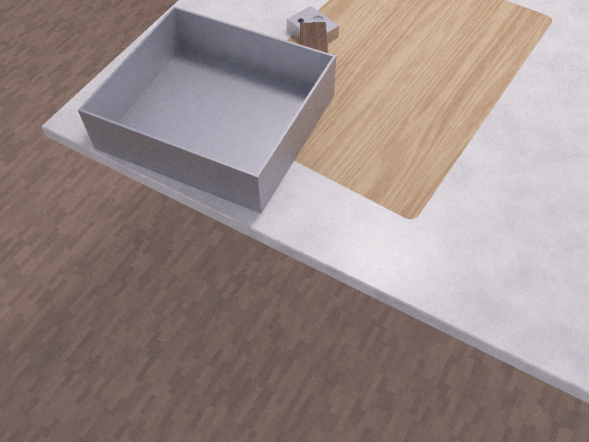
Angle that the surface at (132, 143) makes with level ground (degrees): 90 degrees
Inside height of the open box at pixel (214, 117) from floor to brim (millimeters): 88 mm
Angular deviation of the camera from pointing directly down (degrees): 34 degrees
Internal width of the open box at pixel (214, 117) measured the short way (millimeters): 277 mm
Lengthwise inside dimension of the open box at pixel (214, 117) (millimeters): 312 mm
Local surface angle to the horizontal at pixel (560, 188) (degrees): 0 degrees
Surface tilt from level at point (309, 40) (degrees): 0 degrees
